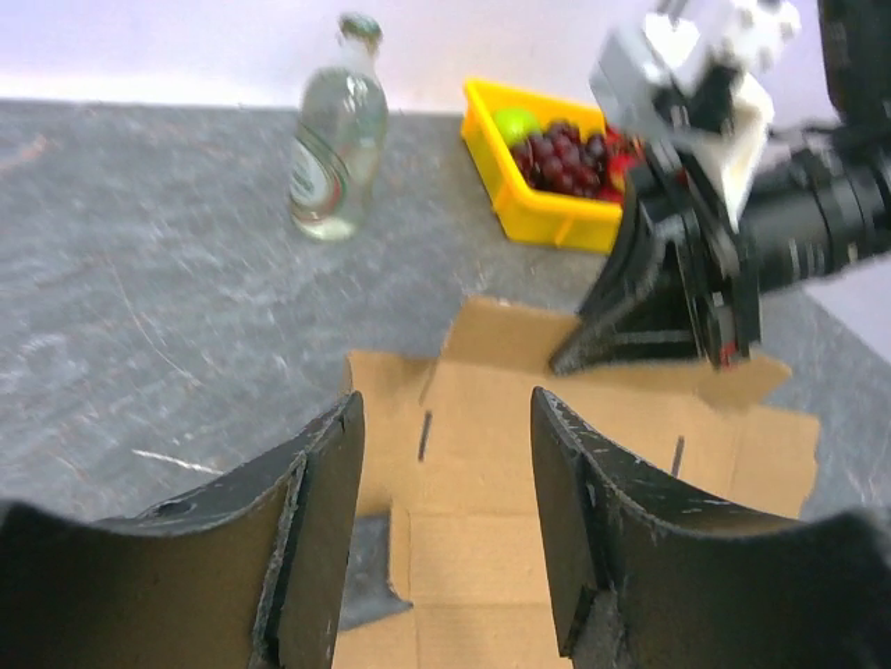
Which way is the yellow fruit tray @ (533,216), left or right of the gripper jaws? right
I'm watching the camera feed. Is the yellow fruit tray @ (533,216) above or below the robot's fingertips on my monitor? above
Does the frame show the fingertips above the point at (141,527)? yes
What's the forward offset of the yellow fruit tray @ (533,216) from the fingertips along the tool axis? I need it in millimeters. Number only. 345
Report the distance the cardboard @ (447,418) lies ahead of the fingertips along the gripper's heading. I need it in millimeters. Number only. 83
